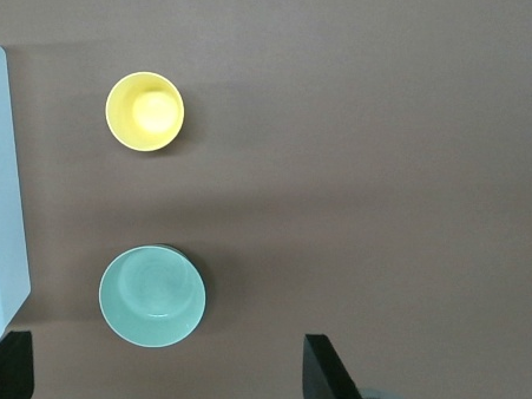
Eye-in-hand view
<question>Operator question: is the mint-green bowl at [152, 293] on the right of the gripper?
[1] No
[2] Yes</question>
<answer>[1] No</answer>
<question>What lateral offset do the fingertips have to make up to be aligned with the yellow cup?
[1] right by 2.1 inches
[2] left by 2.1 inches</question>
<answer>[2] left by 2.1 inches</answer>
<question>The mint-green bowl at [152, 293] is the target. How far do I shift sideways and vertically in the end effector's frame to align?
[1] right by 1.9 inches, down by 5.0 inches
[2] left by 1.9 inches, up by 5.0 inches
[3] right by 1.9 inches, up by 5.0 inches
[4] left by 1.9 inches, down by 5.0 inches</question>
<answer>[4] left by 1.9 inches, down by 5.0 inches</answer>
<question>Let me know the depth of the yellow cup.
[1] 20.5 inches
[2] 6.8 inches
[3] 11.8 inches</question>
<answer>[1] 20.5 inches</answer>
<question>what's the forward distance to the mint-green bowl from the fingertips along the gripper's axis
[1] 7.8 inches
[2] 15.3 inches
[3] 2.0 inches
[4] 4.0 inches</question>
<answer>[2] 15.3 inches</answer>
